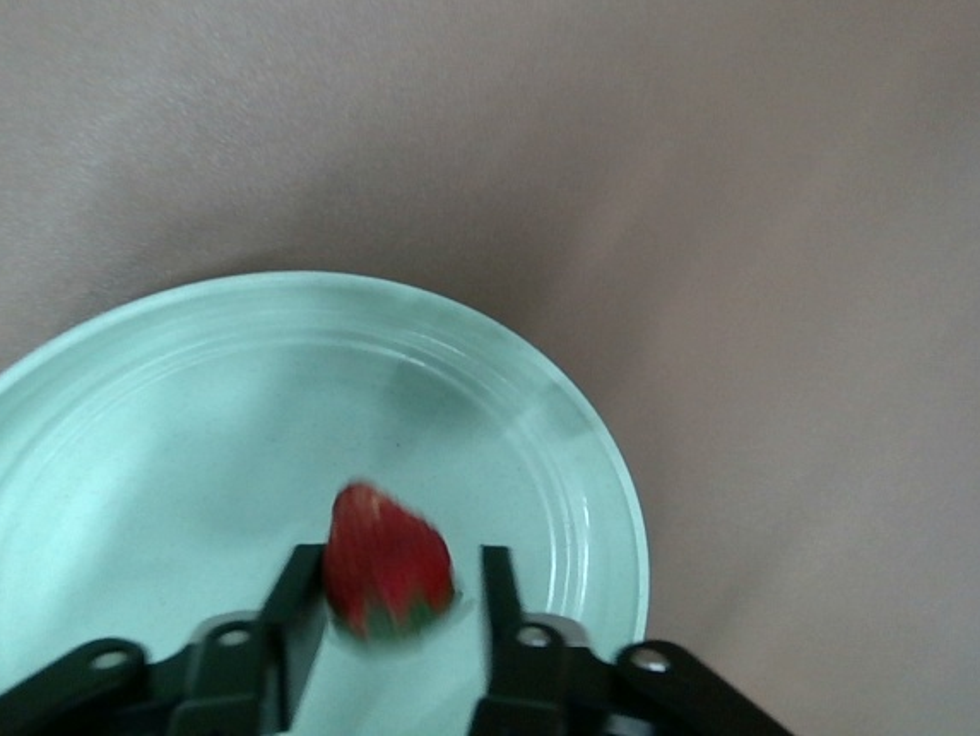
width of the strawberry at (387, 562) in scene	2.7 centimeters.
spatial distance the strawberry at (387, 562) to the plate at (96, 428)	8.2 centimeters.
nearer item, the plate at (96, 428) vs the strawberry at (387, 562)	The strawberry.
